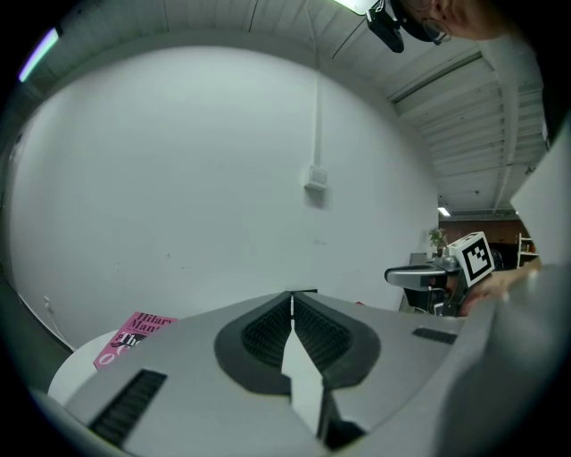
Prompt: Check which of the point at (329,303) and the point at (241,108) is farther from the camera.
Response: The point at (241,108)

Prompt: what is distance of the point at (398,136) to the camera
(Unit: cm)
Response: 86.3 centimetres

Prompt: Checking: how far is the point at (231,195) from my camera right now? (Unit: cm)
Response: 45.5 centimetres

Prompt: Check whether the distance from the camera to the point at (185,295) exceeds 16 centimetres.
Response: Yep

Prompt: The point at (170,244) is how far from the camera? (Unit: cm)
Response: 38.4 centimetres

